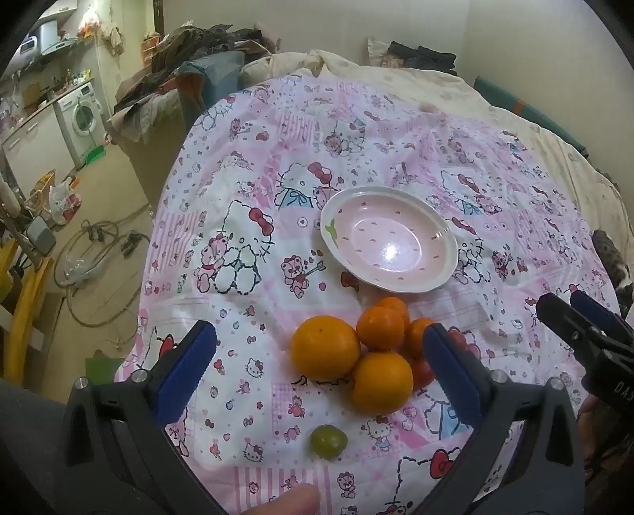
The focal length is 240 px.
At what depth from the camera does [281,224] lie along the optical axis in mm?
327

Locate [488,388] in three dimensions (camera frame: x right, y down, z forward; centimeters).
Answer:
(5.3, 4.2, 5.4)

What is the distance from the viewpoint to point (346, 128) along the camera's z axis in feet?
1.663

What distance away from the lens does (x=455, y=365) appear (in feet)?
0.235

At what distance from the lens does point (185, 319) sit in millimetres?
226

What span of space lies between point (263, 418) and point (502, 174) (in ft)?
2.366

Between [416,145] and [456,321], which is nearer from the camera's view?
[456,321]

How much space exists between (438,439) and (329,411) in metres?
0.114

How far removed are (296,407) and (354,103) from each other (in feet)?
2.352

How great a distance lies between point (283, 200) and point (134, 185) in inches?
55.11

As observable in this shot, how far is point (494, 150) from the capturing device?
57.1 cm

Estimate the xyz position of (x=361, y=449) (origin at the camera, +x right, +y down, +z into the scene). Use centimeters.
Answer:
(3.8, 17.4, 16.4)

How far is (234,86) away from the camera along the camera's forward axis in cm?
55.4

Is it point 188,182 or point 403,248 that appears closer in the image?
point 403,248

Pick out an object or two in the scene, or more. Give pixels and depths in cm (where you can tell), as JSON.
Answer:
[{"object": "cloth", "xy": [254, 166], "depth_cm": 40.1}, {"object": "green fruit", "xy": [329, 442], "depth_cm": 15.6}, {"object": "washing machine", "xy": [81, 119]}, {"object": "pink strawberry-print plate", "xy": [444, 273], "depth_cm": 28.5}]

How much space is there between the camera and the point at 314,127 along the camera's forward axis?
52.1 centimetres

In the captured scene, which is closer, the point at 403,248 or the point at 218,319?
the point at 218,319

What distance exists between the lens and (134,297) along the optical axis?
2.457ft
